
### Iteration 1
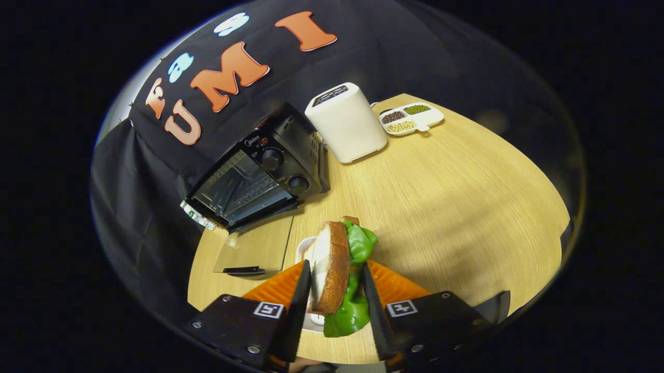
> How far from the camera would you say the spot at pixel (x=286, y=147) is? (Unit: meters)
about 0.261 m

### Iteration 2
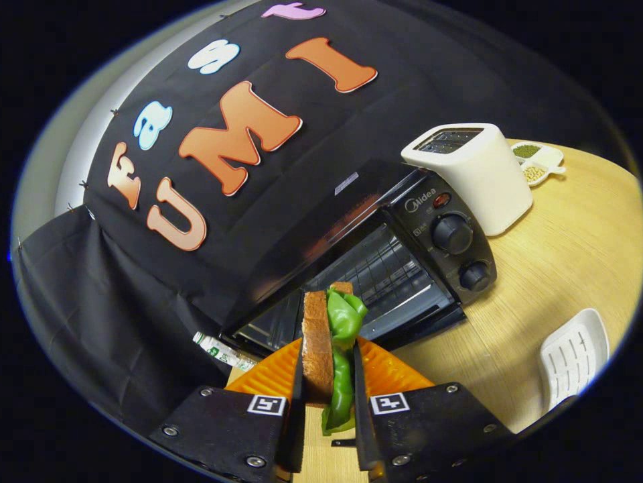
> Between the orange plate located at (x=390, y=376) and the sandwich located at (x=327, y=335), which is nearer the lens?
the orange plate
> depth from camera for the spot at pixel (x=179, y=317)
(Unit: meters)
about 0.810 m
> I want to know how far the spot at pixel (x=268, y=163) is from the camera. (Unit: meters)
about 0.594 m
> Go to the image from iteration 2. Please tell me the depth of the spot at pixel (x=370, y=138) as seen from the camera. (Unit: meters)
about 0.537 m
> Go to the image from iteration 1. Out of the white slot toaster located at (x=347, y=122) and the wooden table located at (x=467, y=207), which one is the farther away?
the white slot toaster
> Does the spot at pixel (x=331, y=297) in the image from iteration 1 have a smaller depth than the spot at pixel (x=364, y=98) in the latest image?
yes
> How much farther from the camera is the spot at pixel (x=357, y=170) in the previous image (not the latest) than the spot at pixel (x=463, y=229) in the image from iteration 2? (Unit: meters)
0.184 m
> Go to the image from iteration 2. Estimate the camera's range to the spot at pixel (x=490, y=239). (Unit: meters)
about 0.252 m
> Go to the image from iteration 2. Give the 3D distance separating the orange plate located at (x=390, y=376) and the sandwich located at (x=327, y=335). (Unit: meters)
about 0.044 m
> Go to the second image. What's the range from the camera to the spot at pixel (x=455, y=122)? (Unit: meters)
about 0.475 m
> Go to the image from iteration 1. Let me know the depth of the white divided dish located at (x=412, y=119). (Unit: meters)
about 0.338 m
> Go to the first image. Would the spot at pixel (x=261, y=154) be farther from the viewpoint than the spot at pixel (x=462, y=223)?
yes
